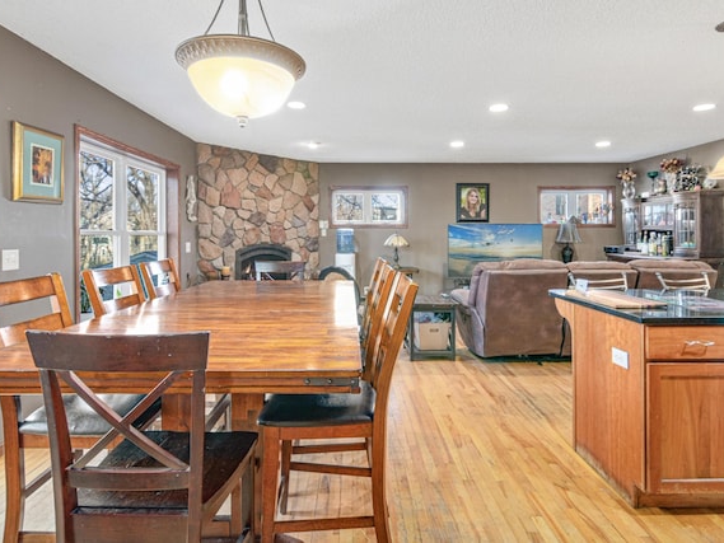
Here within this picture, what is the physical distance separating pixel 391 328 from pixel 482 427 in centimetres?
173

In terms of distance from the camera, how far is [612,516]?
2.14 m

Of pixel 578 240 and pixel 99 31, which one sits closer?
pixel 99 31

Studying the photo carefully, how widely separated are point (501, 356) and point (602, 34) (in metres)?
2.87

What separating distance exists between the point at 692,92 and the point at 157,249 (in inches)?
212

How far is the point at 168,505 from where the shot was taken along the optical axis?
45.1 inches

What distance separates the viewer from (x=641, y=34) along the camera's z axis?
2.94 m

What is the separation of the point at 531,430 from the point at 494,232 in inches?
211

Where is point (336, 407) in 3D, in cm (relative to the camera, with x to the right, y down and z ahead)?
(-9, 47, 171)

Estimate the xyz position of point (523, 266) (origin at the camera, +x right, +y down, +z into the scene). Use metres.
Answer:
(1.45, -0.05, 4.49)

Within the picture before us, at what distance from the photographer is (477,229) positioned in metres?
8.09

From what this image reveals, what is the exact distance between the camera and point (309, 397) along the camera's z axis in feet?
5.85

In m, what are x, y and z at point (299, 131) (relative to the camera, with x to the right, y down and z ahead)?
(-0.70, -1.57, 5.56)

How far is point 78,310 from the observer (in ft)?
11.9

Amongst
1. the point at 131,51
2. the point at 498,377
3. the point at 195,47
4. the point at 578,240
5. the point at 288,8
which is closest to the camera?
the point at 195,47

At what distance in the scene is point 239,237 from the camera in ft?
22.8

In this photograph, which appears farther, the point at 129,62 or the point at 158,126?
the point at 158,126

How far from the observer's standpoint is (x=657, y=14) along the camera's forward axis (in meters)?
2.68

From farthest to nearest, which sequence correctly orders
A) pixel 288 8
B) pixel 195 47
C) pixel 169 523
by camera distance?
pixel 288 8, pixel 195 47, pixel 169 523

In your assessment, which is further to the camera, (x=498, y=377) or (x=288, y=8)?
(x=498, y=377)

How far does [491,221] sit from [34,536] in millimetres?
7436

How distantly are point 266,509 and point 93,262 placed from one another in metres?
3.43

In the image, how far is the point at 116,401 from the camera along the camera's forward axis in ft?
5.92
